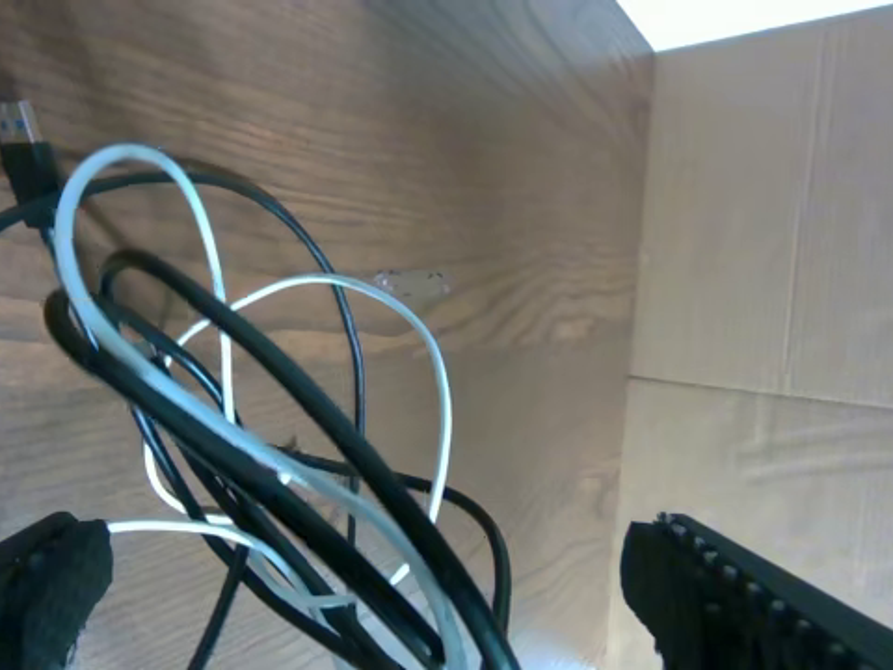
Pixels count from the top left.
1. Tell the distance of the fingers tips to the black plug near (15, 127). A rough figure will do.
0.18m away.
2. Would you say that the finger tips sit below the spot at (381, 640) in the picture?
No.
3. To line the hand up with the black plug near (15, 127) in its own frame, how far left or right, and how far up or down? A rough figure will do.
The gripper should go 0.11m left and 0.05m up.
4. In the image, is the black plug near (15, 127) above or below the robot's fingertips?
The black plug near (15, 127) appears above the robot's fingertips in the image.
